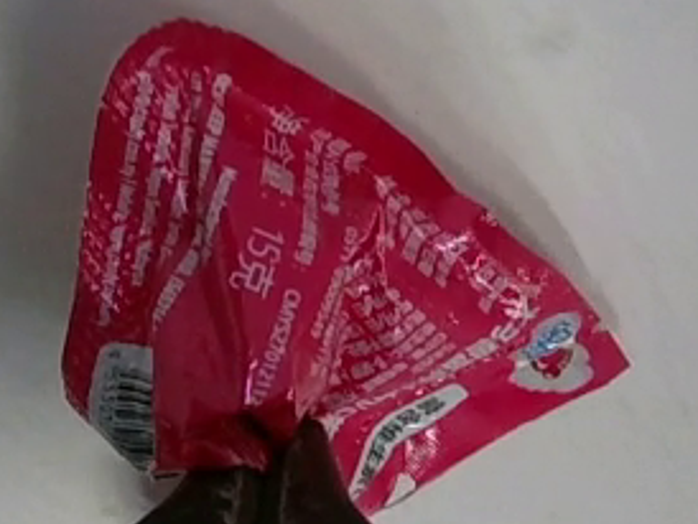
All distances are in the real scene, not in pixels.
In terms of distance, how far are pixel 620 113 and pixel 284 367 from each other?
0.059 m

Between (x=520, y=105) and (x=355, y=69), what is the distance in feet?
0.080

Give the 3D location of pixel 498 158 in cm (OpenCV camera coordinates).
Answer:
(2.0, -1.4, 13.9)

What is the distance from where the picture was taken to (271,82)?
0.377 ft

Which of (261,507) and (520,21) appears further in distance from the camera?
(520,21)

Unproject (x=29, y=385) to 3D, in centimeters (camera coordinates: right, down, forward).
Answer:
(-4.7, 1.8, 14.4)

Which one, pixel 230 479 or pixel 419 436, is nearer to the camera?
pixel 230 479

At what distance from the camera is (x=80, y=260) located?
0.121 m

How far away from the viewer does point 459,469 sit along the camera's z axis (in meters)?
0.183

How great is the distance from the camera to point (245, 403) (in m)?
0.118

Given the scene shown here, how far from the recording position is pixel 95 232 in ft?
0.389

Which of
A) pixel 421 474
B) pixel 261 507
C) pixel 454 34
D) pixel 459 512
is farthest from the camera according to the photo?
pixel 459 512

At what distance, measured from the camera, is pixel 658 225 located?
0.155 meters

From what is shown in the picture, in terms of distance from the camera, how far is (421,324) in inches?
5.49

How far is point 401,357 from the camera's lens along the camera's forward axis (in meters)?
0.143

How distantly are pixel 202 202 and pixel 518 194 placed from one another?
0.166 ft
